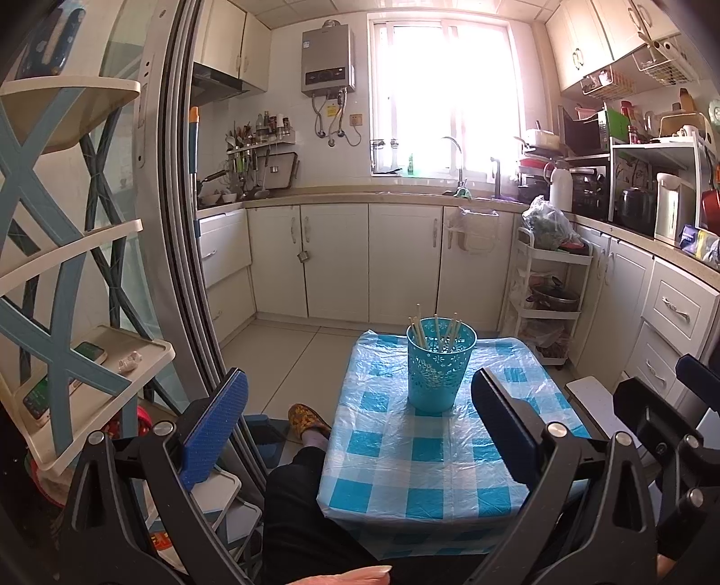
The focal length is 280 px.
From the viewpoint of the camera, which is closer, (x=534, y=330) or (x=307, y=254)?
(x=534, y=330)

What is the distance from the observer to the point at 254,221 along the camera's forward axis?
1.48m

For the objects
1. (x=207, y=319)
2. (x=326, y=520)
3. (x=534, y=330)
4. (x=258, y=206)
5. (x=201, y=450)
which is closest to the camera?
(x=201, y=450)

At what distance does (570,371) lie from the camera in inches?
41.93

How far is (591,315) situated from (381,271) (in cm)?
109.9

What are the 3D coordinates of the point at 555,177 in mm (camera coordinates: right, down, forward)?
(1053, -614, 1098)

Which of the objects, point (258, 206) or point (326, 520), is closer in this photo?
point (326, 520)

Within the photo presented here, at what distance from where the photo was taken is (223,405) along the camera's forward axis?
0.09 meters

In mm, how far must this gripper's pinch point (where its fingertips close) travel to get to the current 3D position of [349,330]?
1516

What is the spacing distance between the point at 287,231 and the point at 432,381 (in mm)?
1232

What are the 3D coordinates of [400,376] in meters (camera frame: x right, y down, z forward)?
(0.097, 0.193, 0.611)

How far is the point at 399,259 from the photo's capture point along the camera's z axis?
1.40 meters

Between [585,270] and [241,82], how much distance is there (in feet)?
7.05

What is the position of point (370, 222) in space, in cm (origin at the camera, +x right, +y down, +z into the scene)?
(6.3, -35.1, 136.4)

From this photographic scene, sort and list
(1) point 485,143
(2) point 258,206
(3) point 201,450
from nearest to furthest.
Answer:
(3) point 201,450, (2) point 258,206, (1) point 485,143

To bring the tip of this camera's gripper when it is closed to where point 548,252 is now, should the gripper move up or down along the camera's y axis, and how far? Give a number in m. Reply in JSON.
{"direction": "up", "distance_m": 0.205}

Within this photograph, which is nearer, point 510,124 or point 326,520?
point 326,520

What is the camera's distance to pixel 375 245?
140.2 cm

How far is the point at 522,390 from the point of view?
52.4 cm

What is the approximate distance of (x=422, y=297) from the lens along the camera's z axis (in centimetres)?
144.6

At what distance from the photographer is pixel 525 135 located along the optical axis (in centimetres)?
133.8

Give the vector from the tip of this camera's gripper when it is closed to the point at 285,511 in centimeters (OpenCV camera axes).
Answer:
(-10.9, 29.4, 17.8)

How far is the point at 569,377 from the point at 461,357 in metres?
1.12

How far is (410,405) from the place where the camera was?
52.7 cm

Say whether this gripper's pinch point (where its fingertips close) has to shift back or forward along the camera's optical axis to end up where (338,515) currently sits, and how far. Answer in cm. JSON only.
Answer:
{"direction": "forward", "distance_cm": 16.8}

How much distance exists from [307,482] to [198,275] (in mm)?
389

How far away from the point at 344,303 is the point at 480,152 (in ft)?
4.51
